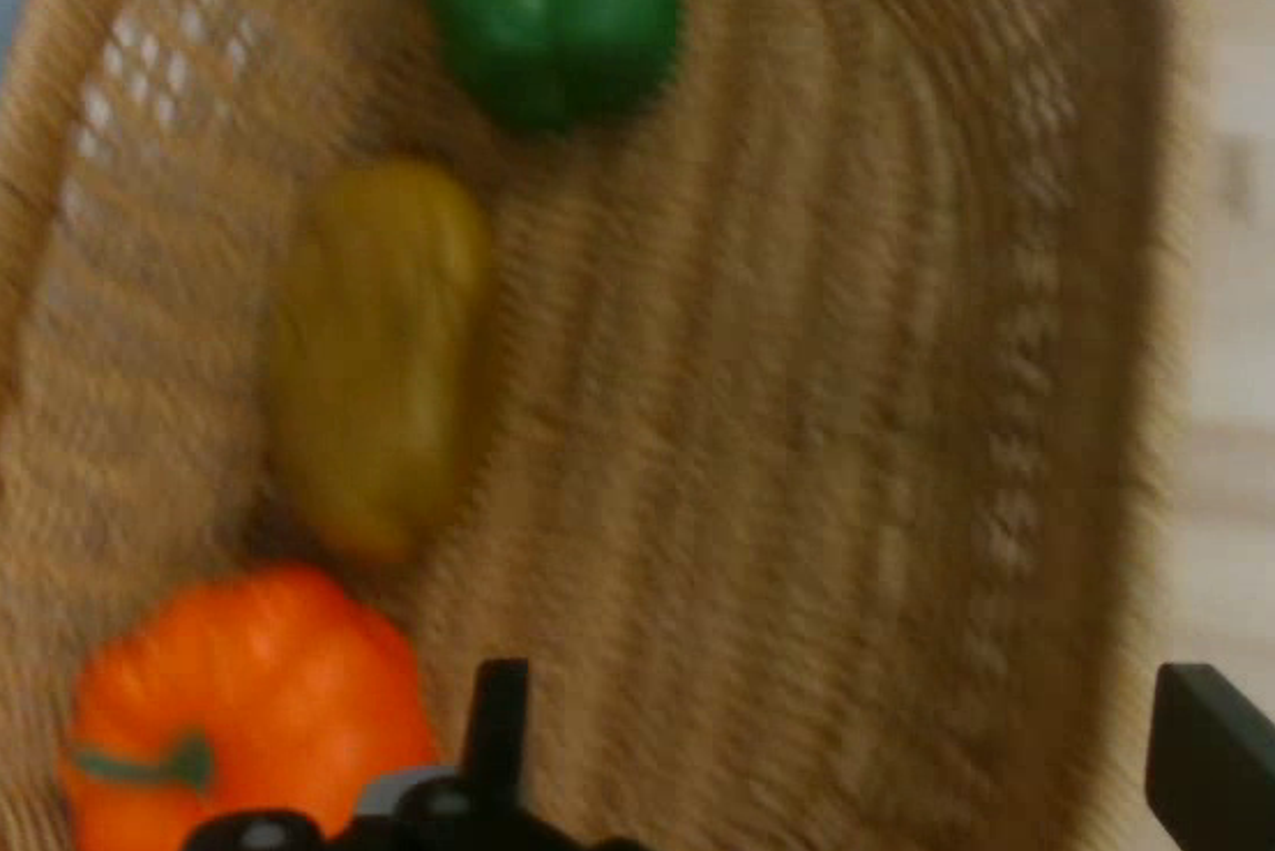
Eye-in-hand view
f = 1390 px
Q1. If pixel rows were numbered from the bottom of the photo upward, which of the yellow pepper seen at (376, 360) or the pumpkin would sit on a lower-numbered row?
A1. the pumpkin

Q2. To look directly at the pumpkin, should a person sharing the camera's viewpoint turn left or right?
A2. left

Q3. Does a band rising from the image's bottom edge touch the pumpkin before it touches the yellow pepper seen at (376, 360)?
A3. yes

